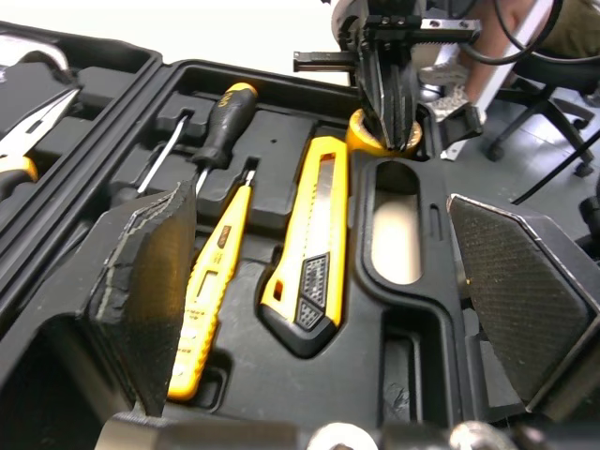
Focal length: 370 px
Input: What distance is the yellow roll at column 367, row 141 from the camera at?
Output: 9.2 in
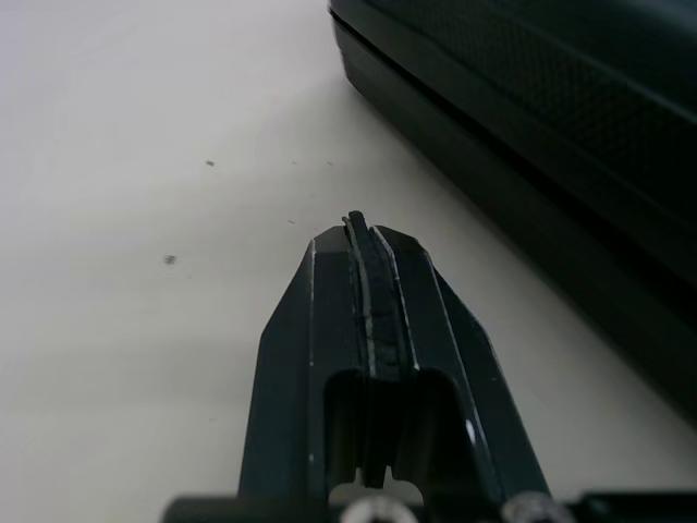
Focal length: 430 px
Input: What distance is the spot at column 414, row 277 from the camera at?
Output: 2.7 in
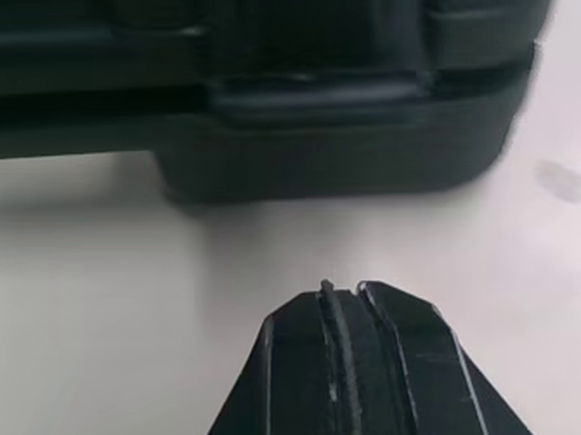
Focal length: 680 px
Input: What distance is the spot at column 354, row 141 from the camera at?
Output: 4.3 in
